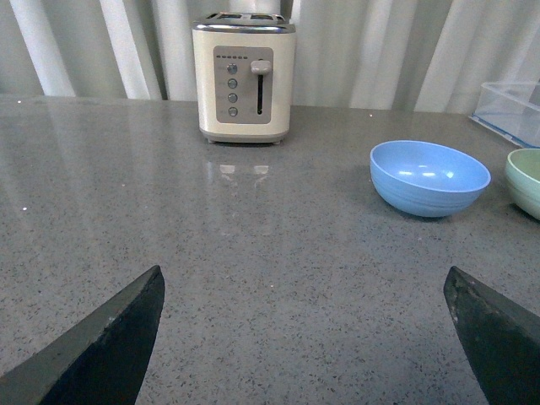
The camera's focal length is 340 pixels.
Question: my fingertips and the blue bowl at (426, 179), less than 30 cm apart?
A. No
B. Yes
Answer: A

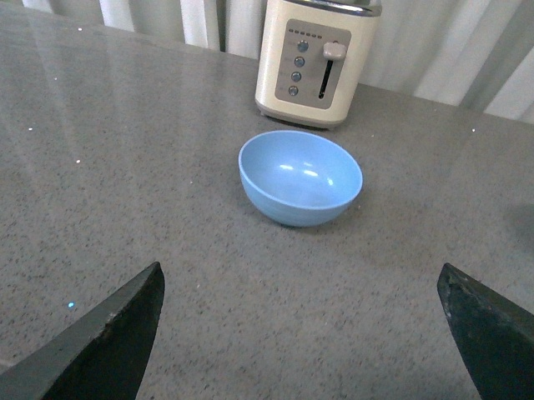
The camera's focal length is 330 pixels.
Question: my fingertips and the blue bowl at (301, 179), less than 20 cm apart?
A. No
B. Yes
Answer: A

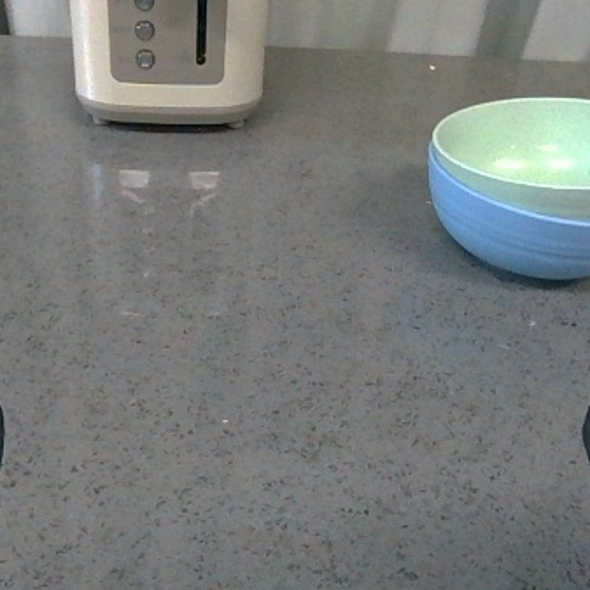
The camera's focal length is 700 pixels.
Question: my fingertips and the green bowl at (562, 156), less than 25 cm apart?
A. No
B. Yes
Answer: A

